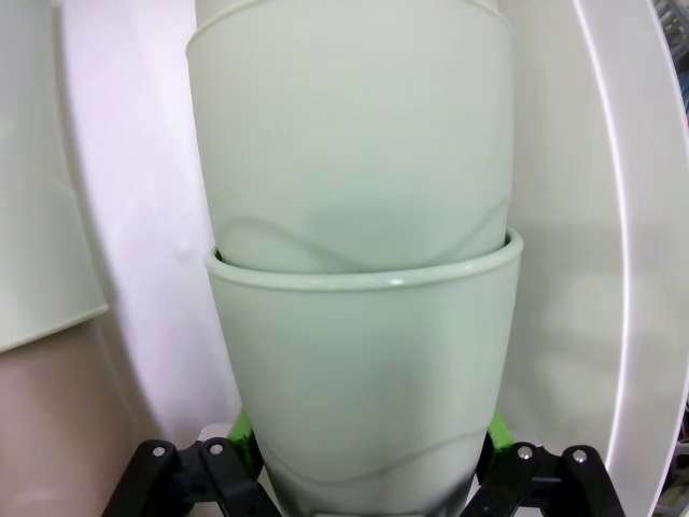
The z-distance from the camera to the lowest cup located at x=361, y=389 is 71 mm.
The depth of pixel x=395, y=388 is 72 mm.
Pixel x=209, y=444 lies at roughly 95 mm from the camera.
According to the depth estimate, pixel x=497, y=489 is 78 mm from the camera.
